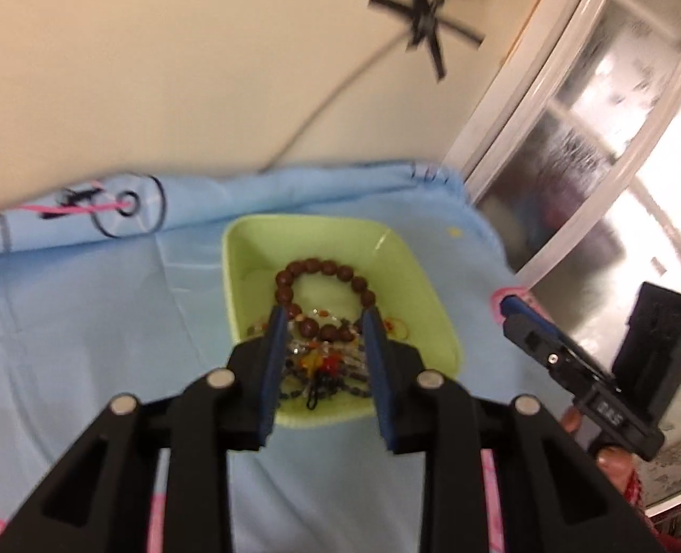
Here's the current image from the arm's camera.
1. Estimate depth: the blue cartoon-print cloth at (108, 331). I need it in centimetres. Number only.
19.5
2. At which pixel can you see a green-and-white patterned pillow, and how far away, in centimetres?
not in the image
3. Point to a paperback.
not in view
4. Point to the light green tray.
(231, 288)
